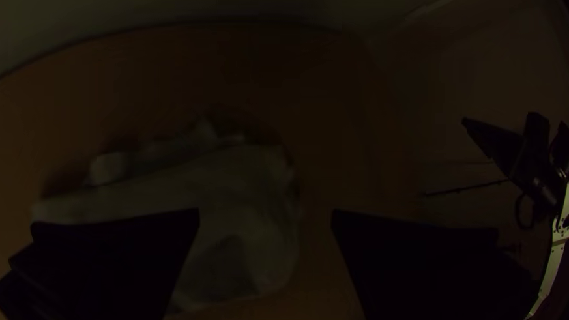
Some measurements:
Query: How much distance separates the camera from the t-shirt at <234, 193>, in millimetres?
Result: 278 millimetres
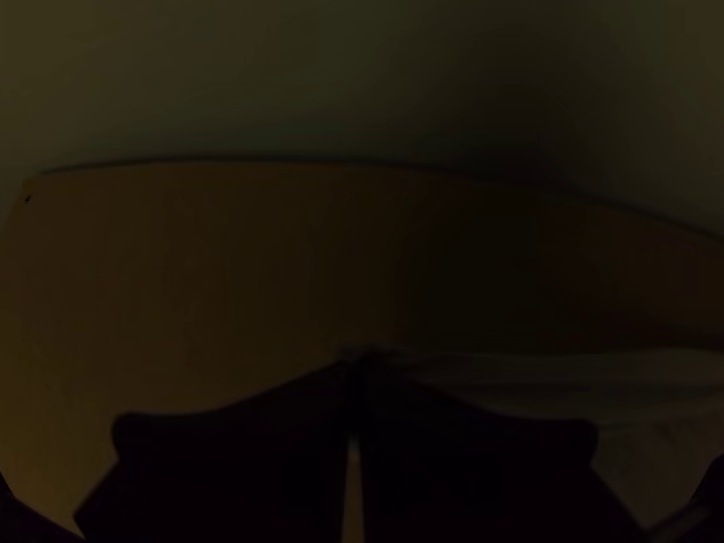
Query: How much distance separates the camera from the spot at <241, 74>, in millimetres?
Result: 177 millimetres
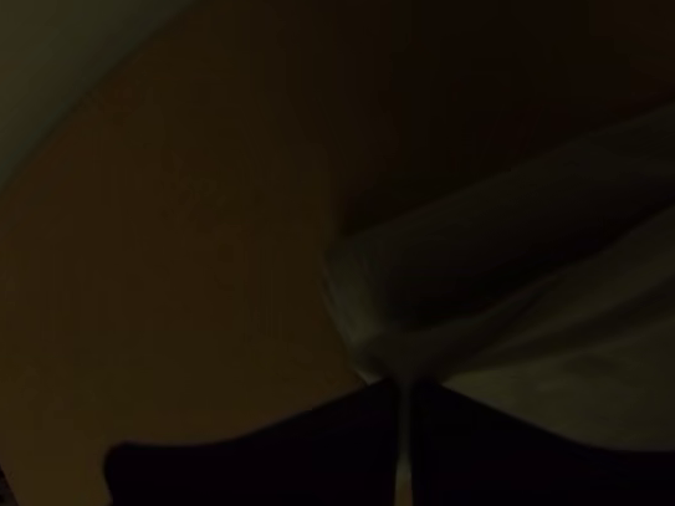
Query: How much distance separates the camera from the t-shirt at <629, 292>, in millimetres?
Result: 141 millimetres
